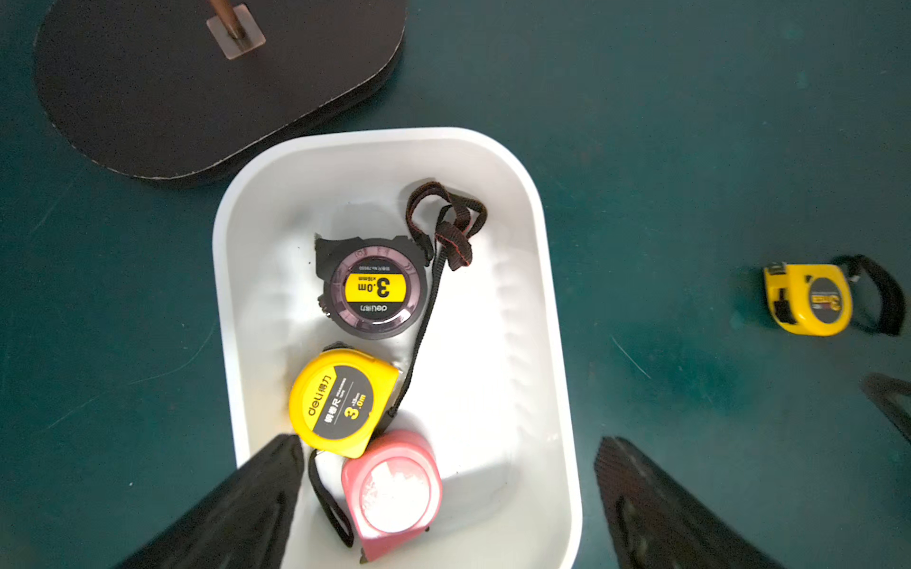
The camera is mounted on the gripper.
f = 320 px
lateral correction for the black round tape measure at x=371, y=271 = left
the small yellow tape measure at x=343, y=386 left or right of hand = left
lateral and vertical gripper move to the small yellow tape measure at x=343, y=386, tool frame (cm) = 6 to the left, then 5 down
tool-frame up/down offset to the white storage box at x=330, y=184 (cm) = 5 up
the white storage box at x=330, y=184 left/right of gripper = left
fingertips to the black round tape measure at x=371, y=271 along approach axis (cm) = 10
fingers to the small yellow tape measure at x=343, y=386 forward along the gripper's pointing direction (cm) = 8
